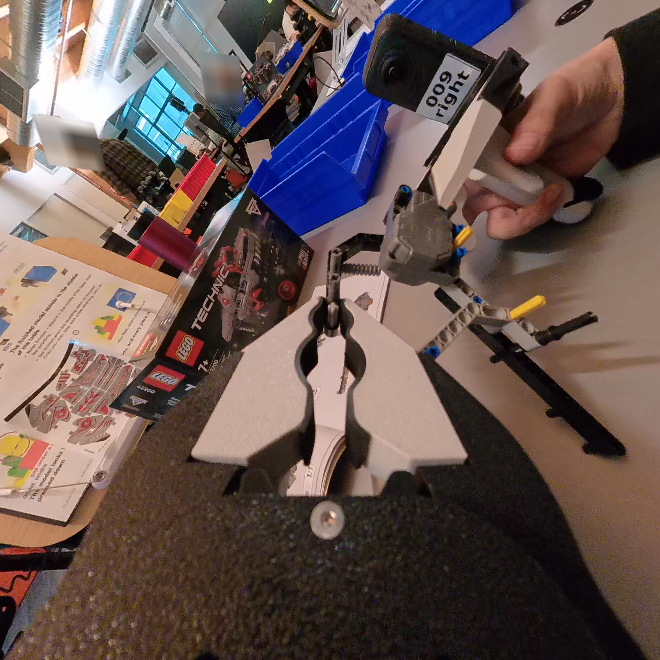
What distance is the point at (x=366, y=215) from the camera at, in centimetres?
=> 42.0 centimetres
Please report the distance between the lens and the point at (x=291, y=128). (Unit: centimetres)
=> 312.2 centimetres
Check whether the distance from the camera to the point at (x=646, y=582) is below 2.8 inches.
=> no
